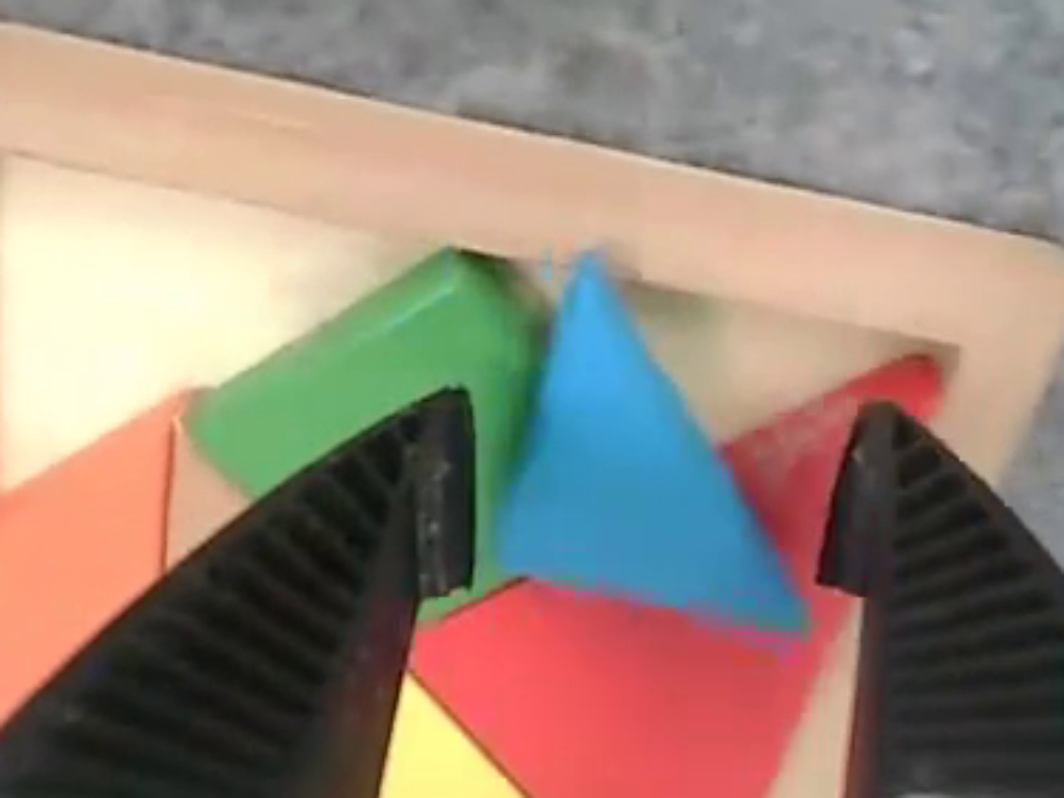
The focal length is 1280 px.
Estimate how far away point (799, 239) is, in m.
0.130
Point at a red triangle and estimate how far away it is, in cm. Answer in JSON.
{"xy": [643, 723], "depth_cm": 15.3}
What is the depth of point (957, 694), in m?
0.089
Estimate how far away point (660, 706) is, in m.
0.152
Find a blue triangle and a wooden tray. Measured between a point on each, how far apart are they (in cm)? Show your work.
Blue triangle: at (623, 505), depth ~ 13.1 cm
Wooden tray: at (38, 191), depth ~ 13.2 cm
Offset across the image ~ 6.8 cm
Depth offset = 13.2 - 13.1 = 0.1 cm
Total distance = sqrt(offset across the image**2 + depth offset**2) = sqrt(6.8**2 + 0.1**2) = 6.8 cm
